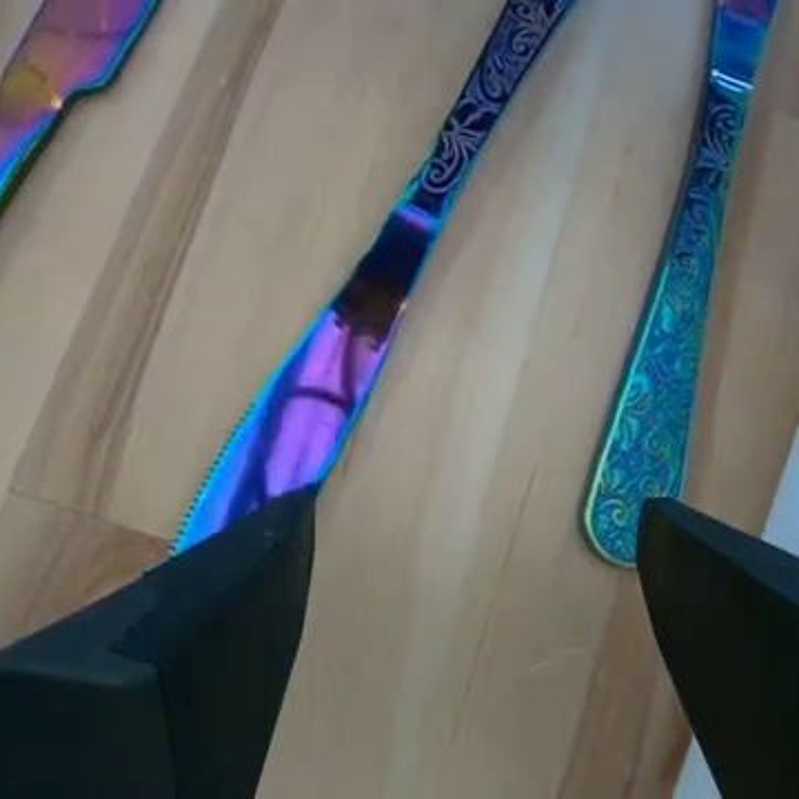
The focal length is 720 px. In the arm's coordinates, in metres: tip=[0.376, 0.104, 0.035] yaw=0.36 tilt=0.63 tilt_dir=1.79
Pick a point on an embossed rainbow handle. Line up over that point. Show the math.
Embossed rainbow handle: pixel (640, 467)
Going straight down, the gripper lands at: (447, 550)
Offset right in the image ≈ 0.040 m
Offset up in the image ≈ 0.017 m
Image right, in the arm's axes = (cos(yaw), sin(yaw)) = (cos(0.36), sin(0.36)) = (0.936, 0.352)
Image up, in the arm's axes = (-sin(yaw), cos(yaw)) = (-0.352, 0.936)
Move = offset right × image right + offset up × image up = 0.040 × (0.936, 0.352) + 0.017 × (-0.352, 0.936) = (0.031, 0.030) m
New position = tip + move = (0.376, 0.104) + (0.031, 0.030) = (0.407, 0.134) m
Distance to move = √(0.031² + 0.030²) = 0.043 m
Already lined up (within 0.02 m)? 0.043 ≥ 0.02, so no
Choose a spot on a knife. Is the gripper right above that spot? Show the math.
Knife: pixel (285, 444)
Going straight down, the gripper lands at: (447, 550)
Offset right in the image ≈ -0.032 m
Offset up in the image ≈ 0.021 m
Image right, in the arm's axes = (cos(yaw), sin(yaw)) = (cos(0.36), sin(0.36)) = (0.936, 0.352)
Image up, in the arm's axes = (-sin(yaw), cos(yaw)) = (-0.352, 0.936)
Move = offset right × image right + offset up × image up = -0.032 × (0.936, 0.352) + 0.021 × (-0.352, 0.936) = (-0.037, 0.008) m
New position = tip + move = (0.376, 0.104) + (-0.037, 0.008) = (0.339, 0.112) m
Distance to move = √((-0.037)² + 0.008²) = 0.038 m
Lined up (within 0.02 m)? 0.038 ≥ 0.02, so no
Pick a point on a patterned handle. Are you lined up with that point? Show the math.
Patterned handle: pixel (498, 54)
Going straight down, the gripper lands at: (447, 550)
Offset right in the image ≈ 0.013 m
Offset up in the image ≈ 0.113 m
Image right, in the arm's axes = (cos(yaw), sin(yaw)) = (cos(0.36), sin(0.36)) = (0.936, 0.352)
Image up, in the arm's axes = (-sin(yaw), cos(yaw)) = (-0.352, 0.936)
Move = offset right × image right + offset up × image up = 0.013 × (0.936, 0.352) + 0.113 × (-0.352, 0.936) = (-0.028, 0.110) m
New position = tip + move = (0.376, 0.104) + (-0.028, 0.110) = (0.348, 0.214) m
Distance to move = √((-0.028)² + 0.110²) = 0.114 m
Lined up (within 0.02 m)? 0.114 ≥ 0.02, so no
